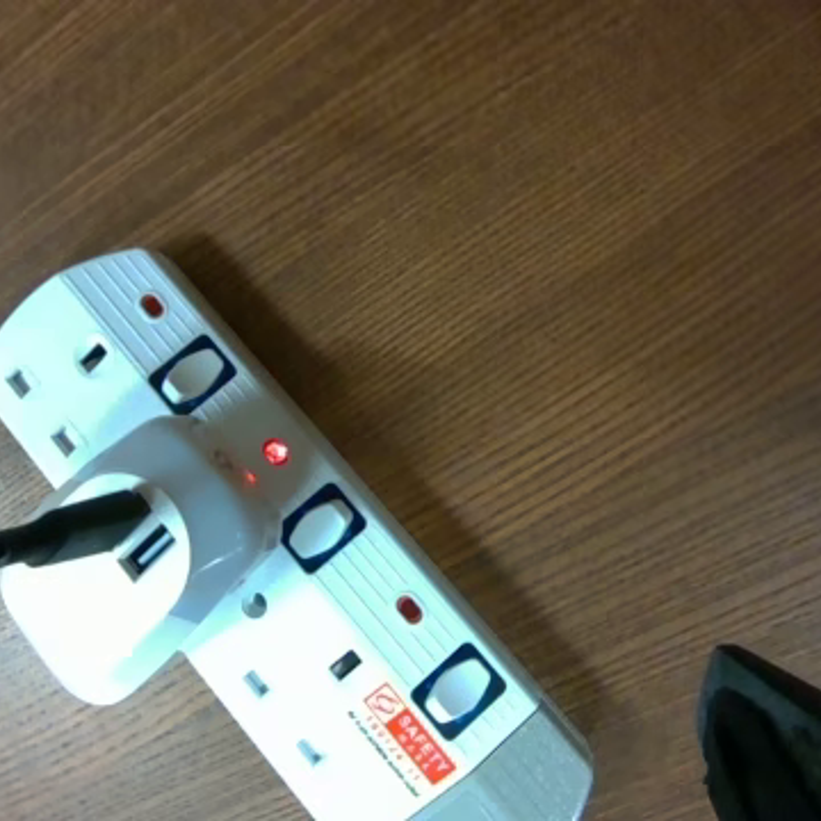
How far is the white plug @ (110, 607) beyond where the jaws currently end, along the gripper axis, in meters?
The forward distance from the fingertips along the approach axis to the white plug @ (110, 607) is 0.063 m.
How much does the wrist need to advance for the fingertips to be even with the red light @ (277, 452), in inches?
Only counting the approach direction, the red light @ (277, 452) is forward of the fingertip plane by 4.1 in.
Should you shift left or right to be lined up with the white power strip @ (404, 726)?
From the hand's current position, the white power strip @ (404, 726) is to the right.
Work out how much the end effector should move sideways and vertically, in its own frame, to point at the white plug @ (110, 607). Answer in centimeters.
Aligning the claw with the white plug @ (110, 607) in the tool frame takes 5.4 cm left and 4.1 cm down.
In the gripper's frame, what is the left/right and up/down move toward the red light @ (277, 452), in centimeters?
To center the red light @ (277, 452) on the tool axis, the gripper moves 1.9 cm left and 2.3 cm down.
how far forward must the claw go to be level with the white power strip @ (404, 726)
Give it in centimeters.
Along the gripper's pointing direction, the white power strip @ (404, 726) lies ahead of the fingertips by 6.6 cm.
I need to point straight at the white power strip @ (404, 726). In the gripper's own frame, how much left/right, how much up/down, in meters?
The alignment correction needed for the white power strip @ (404, 726) in the tool frame is 0.015 m right and 0.080 m down.
